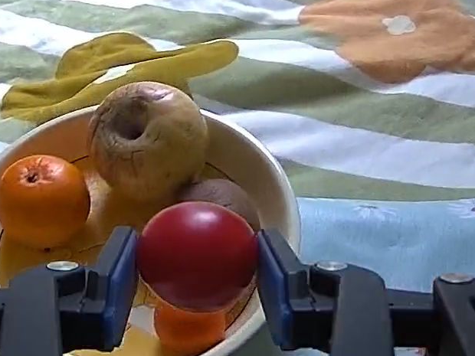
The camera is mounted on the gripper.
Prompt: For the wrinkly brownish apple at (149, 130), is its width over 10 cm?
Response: No

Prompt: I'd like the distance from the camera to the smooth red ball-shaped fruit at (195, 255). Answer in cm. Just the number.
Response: 12.5

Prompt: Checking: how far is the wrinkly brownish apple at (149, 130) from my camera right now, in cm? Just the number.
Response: 32.0

